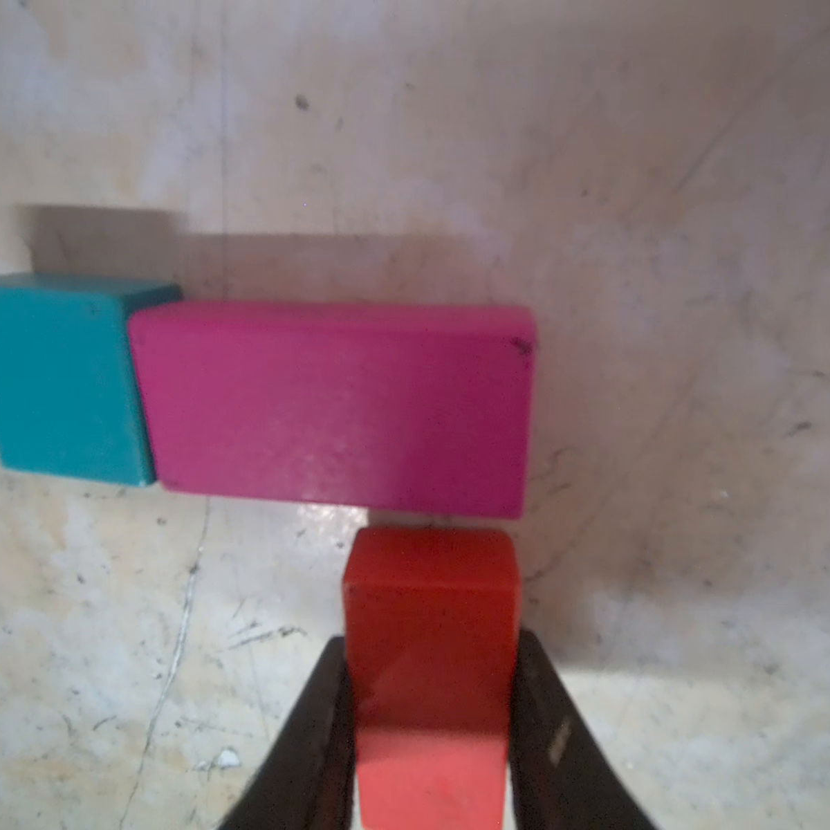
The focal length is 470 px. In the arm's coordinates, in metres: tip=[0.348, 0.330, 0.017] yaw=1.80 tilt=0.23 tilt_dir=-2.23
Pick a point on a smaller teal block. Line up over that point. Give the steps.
Smaller teal block: at (46, 326)
Spot straight below the gripper: (426, 676)
Gap right in the picture ≈ -0.059 m
Gap up in the picture ≈ 0.067 m
Picture right, in the arm's axes = (cos(yaw), sin(yaw)) = (cos(1.80), sin(1.80)) = (-0.227, 0.974)
Picture up, in the arm's axes = (-sin(yaw), cos(yaw)) = (-0.974, -0.227)
Move = gap right × picture right + gap up × picture up = -0.059 × (-0.227, 0.974) + 0.067 × (-0.974, -0.227) = (-0.052, -0.073) m
Target = tip + move = (0.348, 0.330) + (-0.052, -0.073) = (0.296, 0.257) m
Distance to move = √((-0.052)² + (-0.073)²) = 0.090 m
Lined up to begin with (within 0.02 m)? 0.090 ≥ 0.02, so no
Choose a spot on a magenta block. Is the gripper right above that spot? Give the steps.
Magenta block: at (342, 404)
Spot straight below the gripper: (426, 676)
Gap right in the picture ≈ -0.012 m
Gap up in the picture ≈ 0.057 m
Picture right, in the arm's axes = (cos(yaw), sin(yaw)) = (cos(1.80), sin(1.80)) = (-0.227, 0.974)
Picture up, in the arm's axes = (-sin(yaw), cos(yaw)) = (-0.974, -0.227)
Move = gap right × picture right + gap up × picture up = -0.012 × (-0.227, 0.974) + 0.057 × (-0.974, -0.227) = (-0.053, -0.025) m
Target = tip + move = (0.348, 0.330) + (-0.053, -0.025) = (0.295, 0.305) m
Distance to move = √((-0.053)² + (-0.025)²) = 0.059 m
Lined up (within 0.02 m)? 0.059 ≥ 0.02, so no
